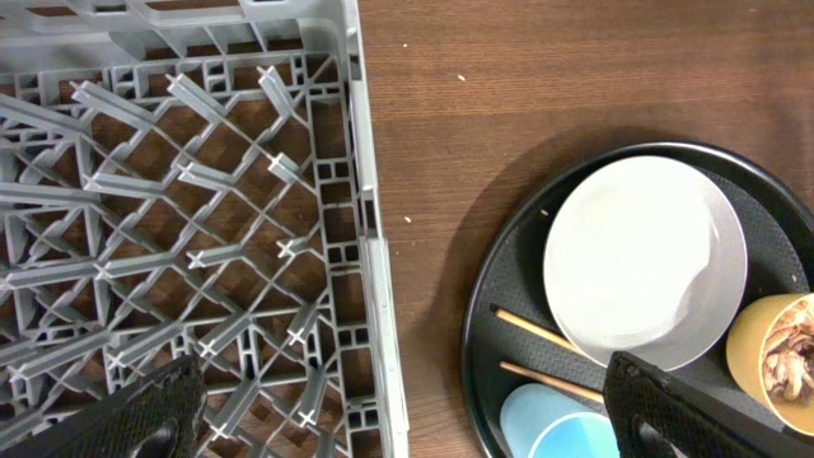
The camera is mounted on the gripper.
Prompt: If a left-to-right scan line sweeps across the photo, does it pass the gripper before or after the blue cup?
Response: Before.

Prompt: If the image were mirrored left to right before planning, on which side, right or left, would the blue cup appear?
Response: Left.

